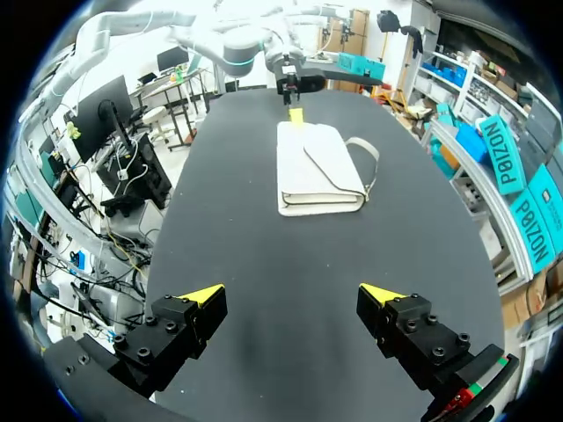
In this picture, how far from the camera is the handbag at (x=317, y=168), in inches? 11.0
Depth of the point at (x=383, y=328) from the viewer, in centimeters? 7.1
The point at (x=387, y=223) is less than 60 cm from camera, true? Yep.
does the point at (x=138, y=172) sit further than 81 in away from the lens Nope.
